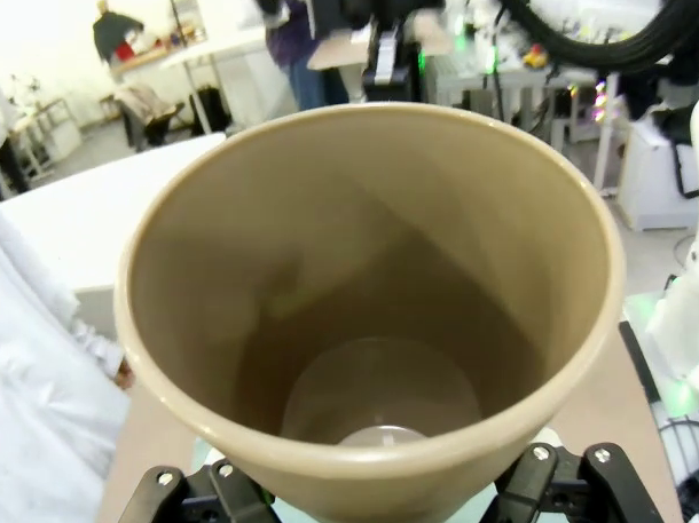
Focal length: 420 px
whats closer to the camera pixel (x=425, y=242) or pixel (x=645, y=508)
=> It's pixel (x=645, y=508).
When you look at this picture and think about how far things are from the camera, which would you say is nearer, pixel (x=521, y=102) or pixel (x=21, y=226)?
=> pixel (x=21, y=226)
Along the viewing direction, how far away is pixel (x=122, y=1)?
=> Approximately 3092 mm.
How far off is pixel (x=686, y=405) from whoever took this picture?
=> It's roughly 438 mm from the lens.
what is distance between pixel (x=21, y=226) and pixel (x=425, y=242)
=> The distance is about 1380 mm.
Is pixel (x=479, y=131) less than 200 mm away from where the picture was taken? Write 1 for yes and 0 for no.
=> 1
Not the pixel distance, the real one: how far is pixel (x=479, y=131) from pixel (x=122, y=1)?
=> Best guess: 4531 mm.
